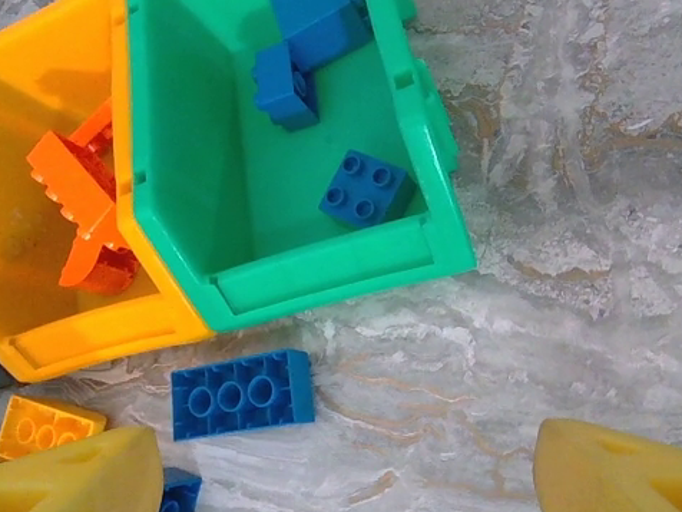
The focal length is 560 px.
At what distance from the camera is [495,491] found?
0.22 m

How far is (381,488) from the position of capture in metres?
0.24

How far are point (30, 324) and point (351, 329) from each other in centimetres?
17.1

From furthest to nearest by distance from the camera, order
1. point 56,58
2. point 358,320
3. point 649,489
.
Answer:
point 56,58
point 358,320
point 649,489

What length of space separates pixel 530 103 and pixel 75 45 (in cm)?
24.0

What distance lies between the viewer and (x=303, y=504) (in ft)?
0.82

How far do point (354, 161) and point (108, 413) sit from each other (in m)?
0.19

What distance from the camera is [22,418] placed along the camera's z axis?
0.995 ft

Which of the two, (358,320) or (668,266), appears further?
(358,320)

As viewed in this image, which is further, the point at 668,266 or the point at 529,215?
the point at 529,215

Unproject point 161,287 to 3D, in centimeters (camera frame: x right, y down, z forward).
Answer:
(-7.7, 1.3, 24.1)

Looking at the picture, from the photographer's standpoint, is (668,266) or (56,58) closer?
(668,266)

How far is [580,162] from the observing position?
236 millimetres

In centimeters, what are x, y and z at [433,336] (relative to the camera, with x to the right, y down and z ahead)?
(4.0, 3.5, 24.4)

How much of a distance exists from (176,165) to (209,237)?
0.03 meters

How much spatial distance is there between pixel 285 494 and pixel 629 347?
0.520ft

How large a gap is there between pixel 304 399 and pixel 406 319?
0.187ft

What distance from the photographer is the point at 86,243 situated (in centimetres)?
29.2

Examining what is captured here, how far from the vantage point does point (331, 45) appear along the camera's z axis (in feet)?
0.93

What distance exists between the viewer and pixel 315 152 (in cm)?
28.7

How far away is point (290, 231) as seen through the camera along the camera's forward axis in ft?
0.92

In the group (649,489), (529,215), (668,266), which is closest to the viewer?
(649,489)

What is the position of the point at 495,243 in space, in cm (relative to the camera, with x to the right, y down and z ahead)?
(6.7, -0.6, 24.3)
